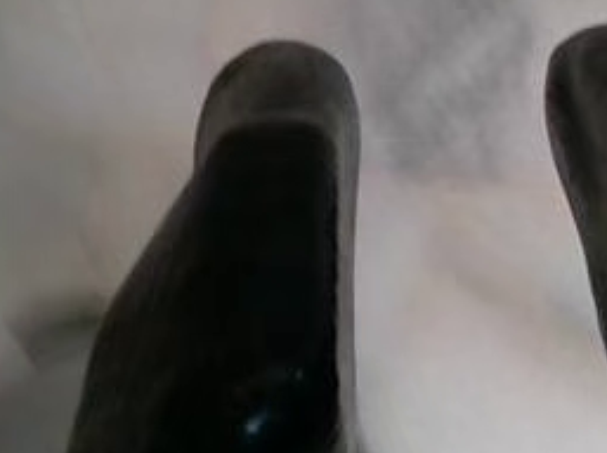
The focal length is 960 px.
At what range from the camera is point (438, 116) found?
0.63m

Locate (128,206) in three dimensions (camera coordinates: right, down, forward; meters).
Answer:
(-0.117, -0.015, 0.660)

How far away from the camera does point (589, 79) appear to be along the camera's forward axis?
86mm

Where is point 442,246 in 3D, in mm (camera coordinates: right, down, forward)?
(93, 13, 633)

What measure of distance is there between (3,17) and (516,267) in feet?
1.30

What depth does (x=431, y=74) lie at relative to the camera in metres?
0.63

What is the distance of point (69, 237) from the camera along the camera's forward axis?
667mm

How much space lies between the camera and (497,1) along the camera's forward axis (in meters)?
0.62

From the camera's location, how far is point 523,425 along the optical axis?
2.070ft

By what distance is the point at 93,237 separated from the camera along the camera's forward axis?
0.67 m

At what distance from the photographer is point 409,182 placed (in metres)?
0.63

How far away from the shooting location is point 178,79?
652 millimetres

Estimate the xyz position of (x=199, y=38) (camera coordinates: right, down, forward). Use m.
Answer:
(-0.070, -0.128, 0.649)
